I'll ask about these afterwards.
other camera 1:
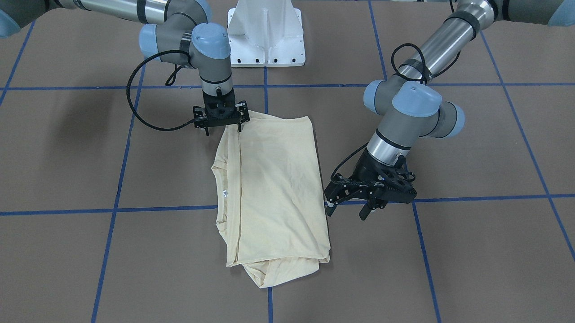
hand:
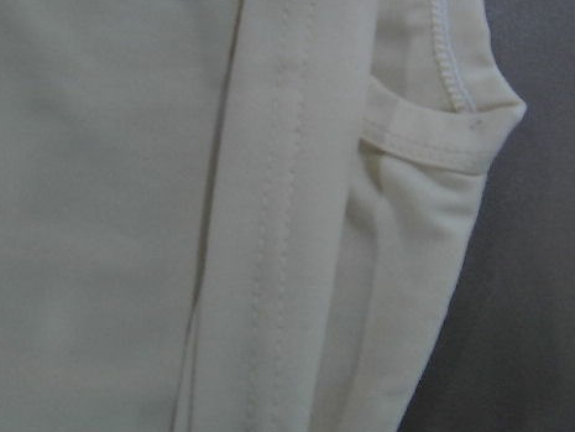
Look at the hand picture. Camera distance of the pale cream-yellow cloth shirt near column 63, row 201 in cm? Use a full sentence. In camera coordinates, the pale cream-yellow cloth shirt near column 63, row 201 has a depth of 15.3 centimeters.
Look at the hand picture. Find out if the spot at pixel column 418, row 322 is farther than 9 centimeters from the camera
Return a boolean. True
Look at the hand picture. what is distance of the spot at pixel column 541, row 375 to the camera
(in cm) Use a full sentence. The spot at pixel column 541, row 375 lies at roughly 15.8 centimeters from the camera.
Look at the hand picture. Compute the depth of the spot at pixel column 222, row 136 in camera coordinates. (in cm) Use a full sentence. From the lens, the spot at pixel column 222, row 136 is about 15.5 centimeters away.
